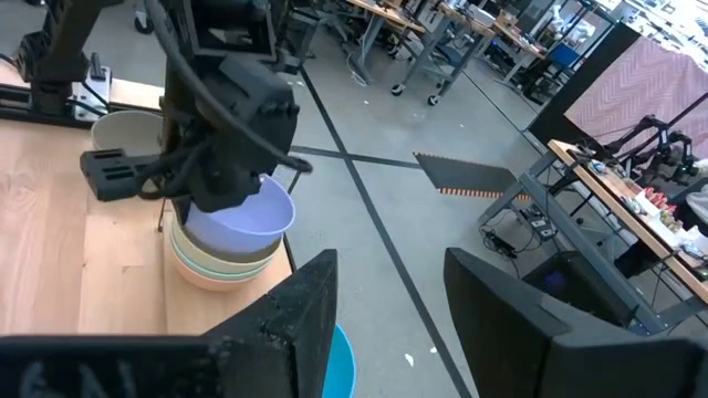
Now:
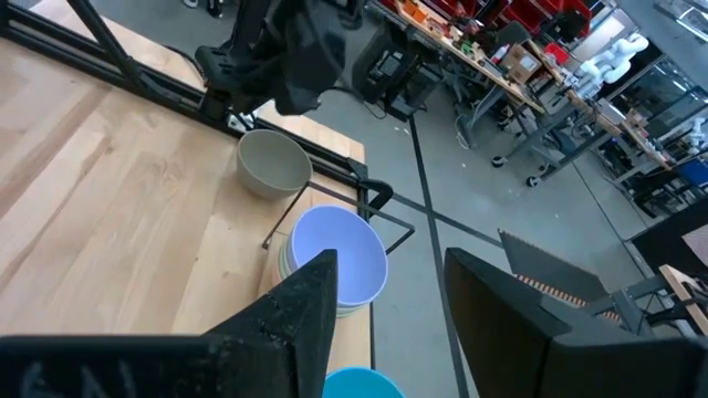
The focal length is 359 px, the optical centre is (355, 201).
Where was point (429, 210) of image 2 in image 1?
[344, 154]
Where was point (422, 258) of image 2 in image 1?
[346, 200]
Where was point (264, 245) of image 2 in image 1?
[159, 229]
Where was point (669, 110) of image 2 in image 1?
[533, 3]
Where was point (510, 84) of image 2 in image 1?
[386, 10]
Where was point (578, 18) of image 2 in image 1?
out of view
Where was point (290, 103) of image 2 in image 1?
moved
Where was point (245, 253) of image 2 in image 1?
[140, 243]
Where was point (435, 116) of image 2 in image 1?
[325, 61]
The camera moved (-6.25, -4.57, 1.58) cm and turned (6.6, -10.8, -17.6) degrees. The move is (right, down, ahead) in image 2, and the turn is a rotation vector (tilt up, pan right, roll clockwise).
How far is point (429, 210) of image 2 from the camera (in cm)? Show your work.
Match in image 1: (344, 154)
Lens distortion: small
Corrected for the turn = (344, 154) rotated by (-6.6, 10.8, 17.6) degrees = (420, 204)
Disparity in x = 420 - 429 = -9 px, too small to triangulate
Estimated depth ≈ 263.1 cm
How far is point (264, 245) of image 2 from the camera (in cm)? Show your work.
Match in image 1: (159, 229)
Lens distortion: small
Corrected for the turn = (159, 229) rotated by (-6.6, 10.8, 17.6) degrees = (232, 220)
Disparity in x = 232 - 264 = -32 px
Pixels from centre = 232 - 355 = -123 px
Depth = (focal length × move right - pixels from centre × move ahead) / disparity = (359 × (-6.25) - (-123) × 1.58) / (-32) = (-2243.75 - (-194.34)) / (-32) = -2049.41 / (-32) = 64.0 cm
